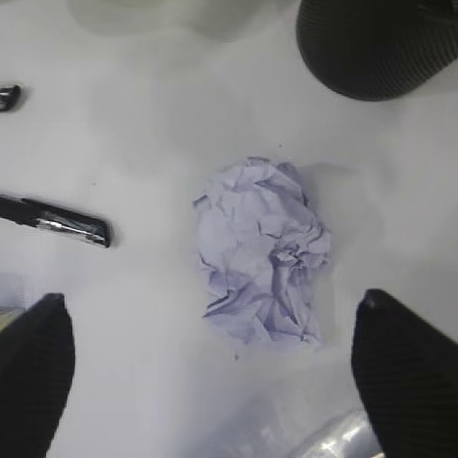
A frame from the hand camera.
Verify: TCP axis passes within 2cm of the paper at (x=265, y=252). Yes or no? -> No
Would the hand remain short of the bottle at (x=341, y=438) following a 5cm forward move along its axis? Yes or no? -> Yes
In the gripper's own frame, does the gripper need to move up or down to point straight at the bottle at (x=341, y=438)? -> Move down.
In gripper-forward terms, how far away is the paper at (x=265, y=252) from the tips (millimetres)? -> Close to 79mm.
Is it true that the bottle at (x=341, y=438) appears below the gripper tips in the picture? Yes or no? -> Yes.
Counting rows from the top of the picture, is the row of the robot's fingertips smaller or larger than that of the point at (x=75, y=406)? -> The row number is smaller for the robot's fingertips.
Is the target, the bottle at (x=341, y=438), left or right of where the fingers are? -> The bottle at (x=341, y=438)? right.
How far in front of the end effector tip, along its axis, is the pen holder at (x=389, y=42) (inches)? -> 3.5in ahead.
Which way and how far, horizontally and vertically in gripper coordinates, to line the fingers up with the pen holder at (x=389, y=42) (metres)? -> It's 0.070m right and 0.053m up.
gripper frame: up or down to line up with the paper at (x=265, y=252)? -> Move down.
